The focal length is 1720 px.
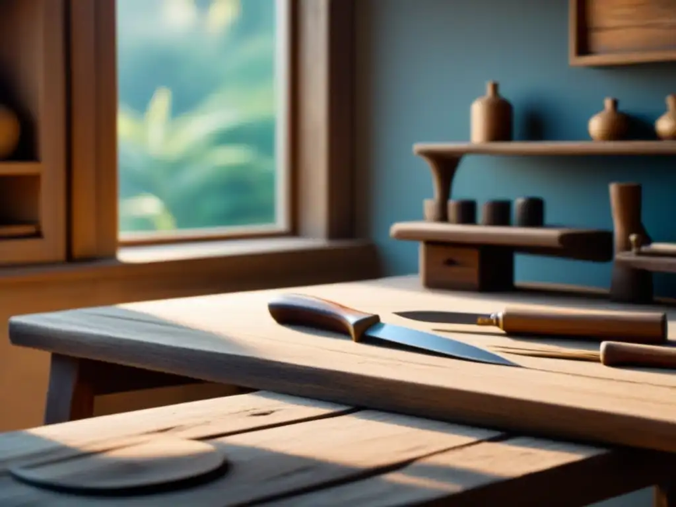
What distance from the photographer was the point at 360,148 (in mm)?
4607

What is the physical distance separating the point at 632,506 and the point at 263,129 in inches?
59.9

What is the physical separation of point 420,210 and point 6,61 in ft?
3.77

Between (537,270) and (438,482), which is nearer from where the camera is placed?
(438,482)

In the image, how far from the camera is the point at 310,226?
15.2 ft

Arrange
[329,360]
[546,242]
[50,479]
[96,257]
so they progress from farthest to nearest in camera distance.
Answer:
[96,257] → [546,242] → [329,360] → [50,479]

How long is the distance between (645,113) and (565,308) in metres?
0.78

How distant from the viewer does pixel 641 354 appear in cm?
219

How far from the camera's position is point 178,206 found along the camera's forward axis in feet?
14.1

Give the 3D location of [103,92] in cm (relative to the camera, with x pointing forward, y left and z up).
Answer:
(380, 52, 35)

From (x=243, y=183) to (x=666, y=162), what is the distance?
1337 mm

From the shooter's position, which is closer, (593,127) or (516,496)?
(516,496)

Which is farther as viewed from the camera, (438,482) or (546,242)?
(546,242)

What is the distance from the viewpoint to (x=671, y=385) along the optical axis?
201 centimetres

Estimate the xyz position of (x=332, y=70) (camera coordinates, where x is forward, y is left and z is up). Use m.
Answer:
(4.53, 0.01, 0.48)

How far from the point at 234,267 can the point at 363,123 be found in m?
0.67

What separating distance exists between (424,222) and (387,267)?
97 centimetres

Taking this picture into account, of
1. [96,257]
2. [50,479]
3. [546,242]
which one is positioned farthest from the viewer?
[96,257]

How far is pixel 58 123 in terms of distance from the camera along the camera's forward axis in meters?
3.67

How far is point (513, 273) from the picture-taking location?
361cm

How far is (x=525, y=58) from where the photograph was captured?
3977 mm

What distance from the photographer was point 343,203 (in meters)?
4.61

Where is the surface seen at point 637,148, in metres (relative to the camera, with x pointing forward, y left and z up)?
(3.26, -0.57, 0.20)
